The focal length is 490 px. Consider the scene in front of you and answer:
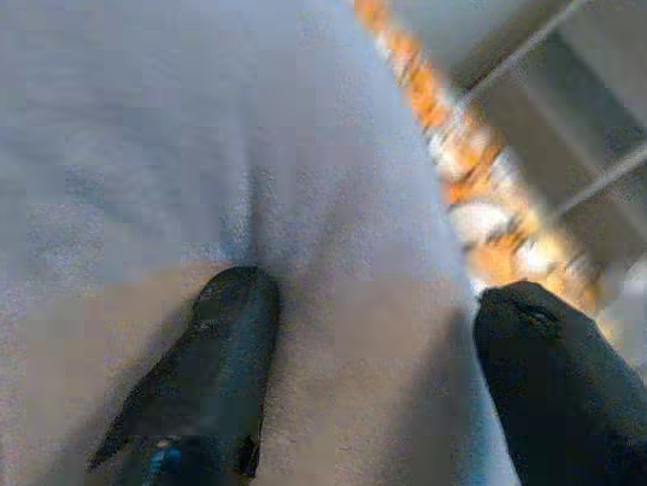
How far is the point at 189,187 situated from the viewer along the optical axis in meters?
0.104

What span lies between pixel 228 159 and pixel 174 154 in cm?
1.1

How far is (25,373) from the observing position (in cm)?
9.2

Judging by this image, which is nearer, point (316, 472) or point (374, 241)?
point (316, 472)

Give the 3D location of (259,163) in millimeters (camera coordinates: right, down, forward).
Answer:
(-14, -17, 106)

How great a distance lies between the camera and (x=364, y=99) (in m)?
0.112

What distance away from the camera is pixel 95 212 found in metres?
0.100

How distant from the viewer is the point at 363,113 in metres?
0.110

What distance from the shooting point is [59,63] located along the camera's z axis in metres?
0.090

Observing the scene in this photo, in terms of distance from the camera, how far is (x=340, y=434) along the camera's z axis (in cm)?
8.6

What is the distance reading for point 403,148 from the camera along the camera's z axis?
11.3cm

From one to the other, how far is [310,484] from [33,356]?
0.058m

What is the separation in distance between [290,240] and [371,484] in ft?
0.165

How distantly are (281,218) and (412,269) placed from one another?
0.098ft

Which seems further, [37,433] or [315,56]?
[315,56]

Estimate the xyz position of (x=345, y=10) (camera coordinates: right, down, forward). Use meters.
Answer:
(0.005, -0.057, 0.121)

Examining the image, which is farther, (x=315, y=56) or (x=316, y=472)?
(x=315, y=56)

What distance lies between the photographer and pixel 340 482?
81 mm

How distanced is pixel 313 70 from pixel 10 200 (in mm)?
67

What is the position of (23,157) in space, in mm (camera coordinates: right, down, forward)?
(-56, -16, 94)

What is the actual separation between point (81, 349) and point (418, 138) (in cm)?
9.0
